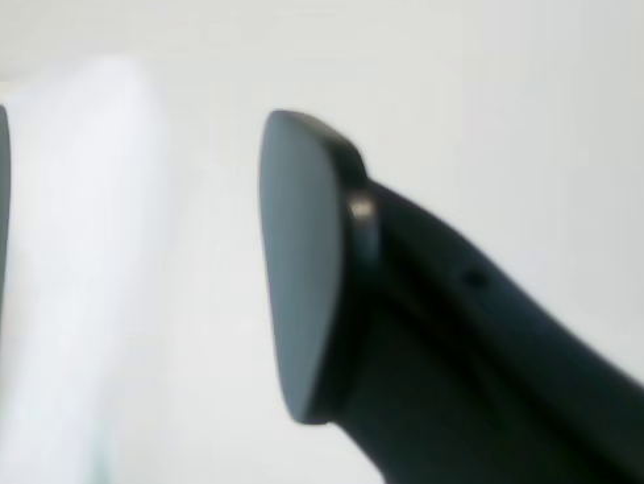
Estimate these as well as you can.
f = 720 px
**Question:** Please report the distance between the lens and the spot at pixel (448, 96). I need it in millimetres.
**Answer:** about 349 mm

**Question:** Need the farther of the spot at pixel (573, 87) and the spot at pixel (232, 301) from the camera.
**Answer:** the spot at pixel (573, 87)

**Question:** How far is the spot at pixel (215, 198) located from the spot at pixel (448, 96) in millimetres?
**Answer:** about 121 mm

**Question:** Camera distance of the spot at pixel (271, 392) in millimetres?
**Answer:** about 281 mm

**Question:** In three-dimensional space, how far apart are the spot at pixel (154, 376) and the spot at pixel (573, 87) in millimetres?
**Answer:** about 238 mm

